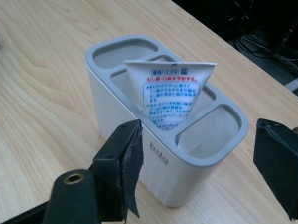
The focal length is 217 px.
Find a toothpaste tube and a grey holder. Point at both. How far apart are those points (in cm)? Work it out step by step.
Toothpaste tube: pixel (170, 93), depth ~ 15.6 cm
Grey holder: pixel (170, 149), depth ~ 15.1 cm
Gap across the image ~ 3.9 cm
Depth gap = 15.6 - 15.1 = 0.5 cm
Straight-line distance = sqrt(gap across the image**2 + depth gap**2) = sqrt(3.9**2 + 0.5**2) = 3.9 cm
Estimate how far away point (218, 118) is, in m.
0.19
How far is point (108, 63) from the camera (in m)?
0.22
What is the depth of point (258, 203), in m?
0.26
